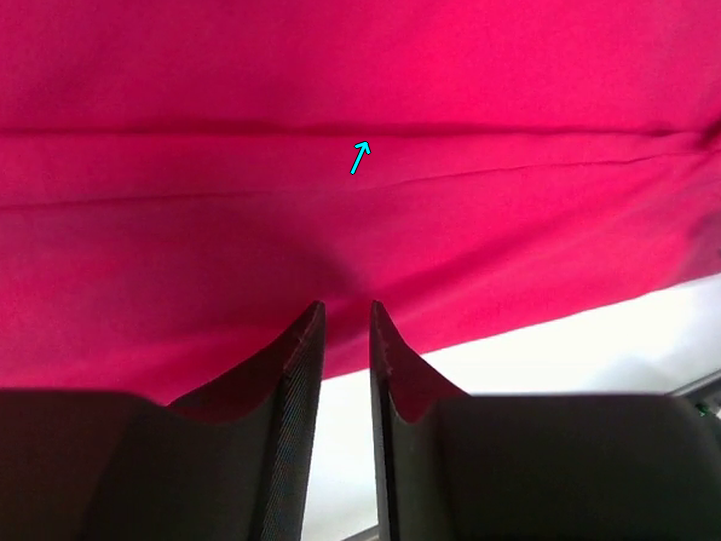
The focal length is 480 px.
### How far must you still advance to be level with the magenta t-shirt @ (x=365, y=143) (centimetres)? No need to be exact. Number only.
3

